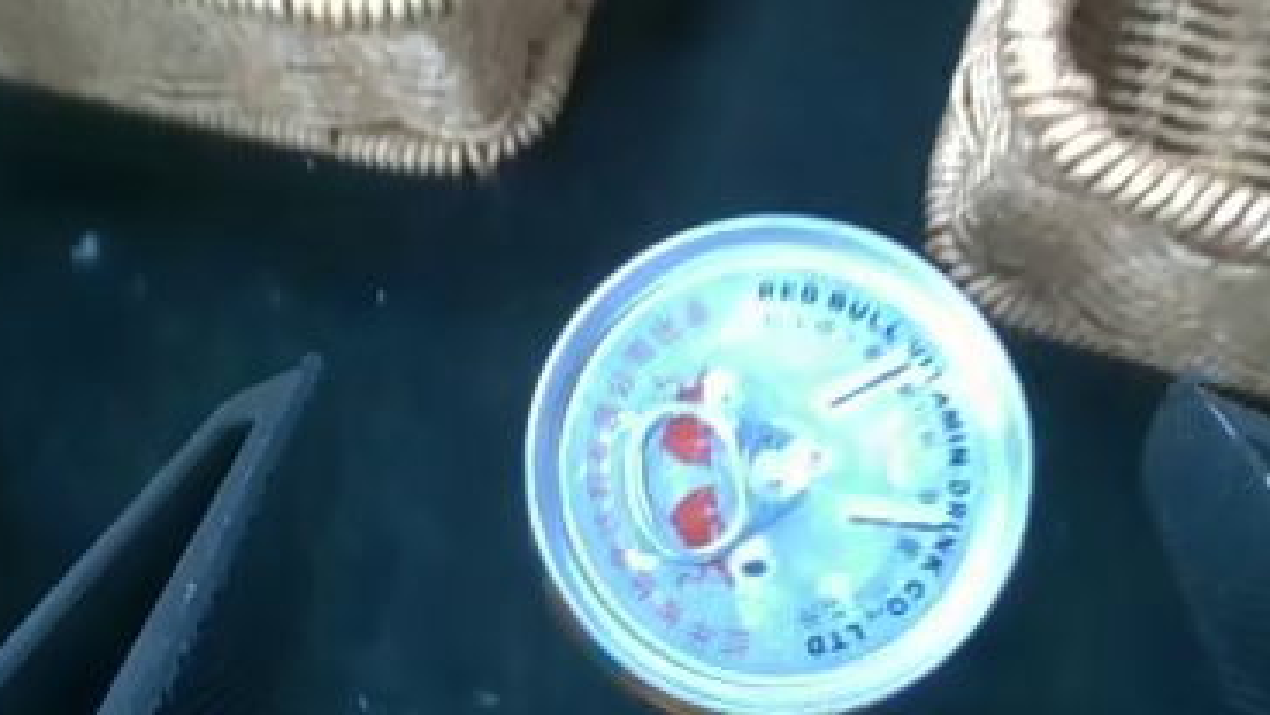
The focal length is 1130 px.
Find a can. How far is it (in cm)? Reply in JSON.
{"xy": [778, 416], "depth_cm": 13.3}
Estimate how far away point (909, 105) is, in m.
0.228
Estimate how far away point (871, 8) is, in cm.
23.1
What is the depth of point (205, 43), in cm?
19.2
